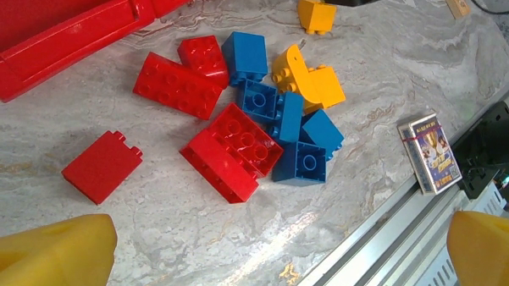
If someone slid the yellow brick seen at (317, 15) over to the blue brick seen at (283, 131), would it travel up or down in the frame? Format: JSON
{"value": "down"}
Does the blue lego seen at (243, 49) fall outside a 5 centimetres band around the gripper's pointing axis? (Note: this means strictly more than that distance away.)
Format: JSON
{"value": false}
Does a forward move of 35 centimetres leave the gripper's fingertips short of the blue lego seen at (243, 49)? Format: JSON
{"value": false}
Should the robot move its gripper left or right to get away from the yellow brick seen at (317, 15)? Format: JSON
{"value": "left"}
